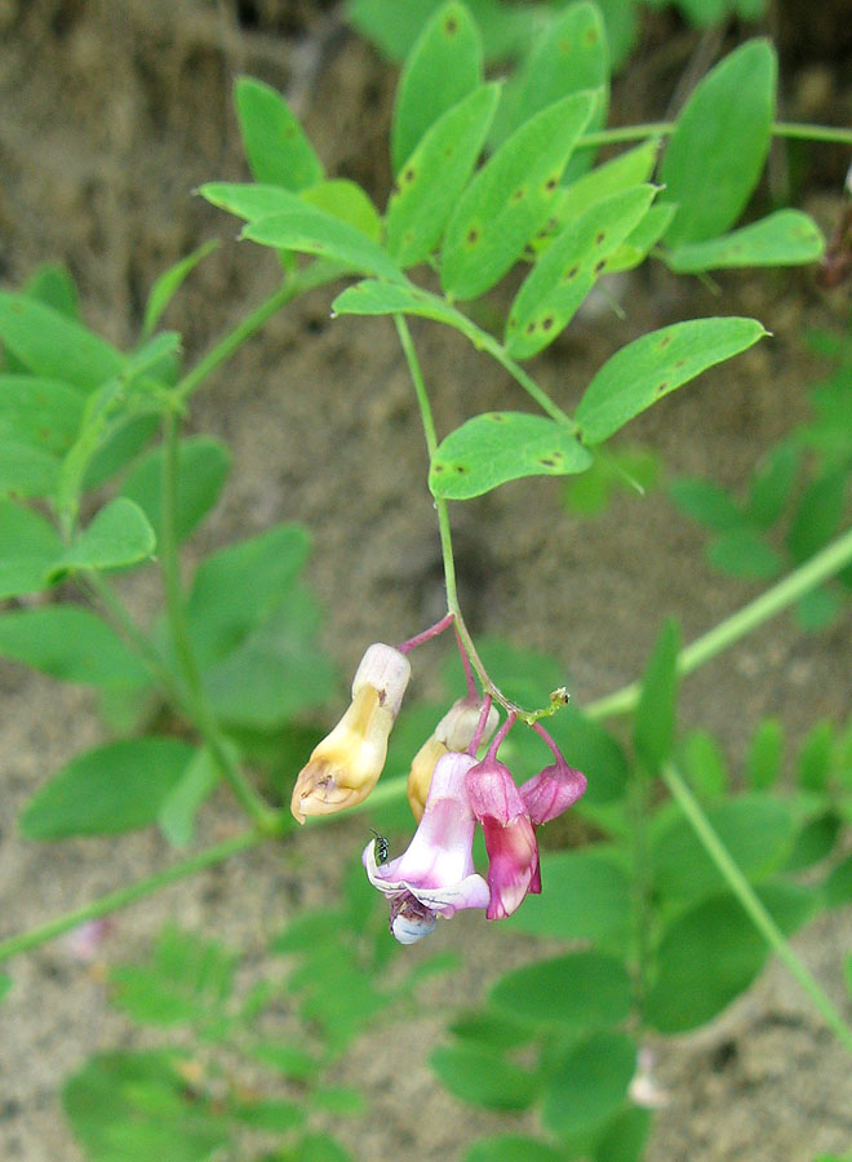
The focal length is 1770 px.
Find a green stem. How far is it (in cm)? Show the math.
Position in the image: (186, 643)
Edges: (167, 415), (260, 825)
Size in the image = √((260 - 167)² + (825 - 415)²) = 420 px
Physical size ≈ 5.3 cm
Distance from the camera = focal length × physical size / size in the image = 1770 × 5.3 / 420 = 22.3 cm
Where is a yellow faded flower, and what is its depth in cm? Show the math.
Position in the image: (355, 739)
Edges: (302, 823), (399, 651)
Size in the image = √((399 - 302)² + (823 - 651)²) = 197 px
Physical size ≈ 1.8 cm
Distance from the camera = focal length × physical size / size in the image = 1770 × 1.8 / 197 = 16.2 cm
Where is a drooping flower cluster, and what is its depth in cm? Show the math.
Position in the image: (439, 801)
Edges: (351, 705), (524, 896)
Size in the image = √((524 - 351)² + (896 - 705)²) = 258 px
Physical size ≈ 2.3 cm
Distance from the camera = focal length × physical size / size in the image = 1770 × 2.3 / 258 = 15.8 cm
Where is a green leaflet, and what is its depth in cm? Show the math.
Position in the image: (510, 198)
Edges: (448, 293), (585, 92)
Size in the image = √((585 - 448)² + (293 - 92)²) = 243 px
Physical size ≈ 2.4 cm
Distance from the camera = focal length × physical size / size in the image = 1770 × 2.4 / 243 = 17.5 cm
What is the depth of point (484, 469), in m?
0.154
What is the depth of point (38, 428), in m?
0.198
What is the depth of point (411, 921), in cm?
15.6
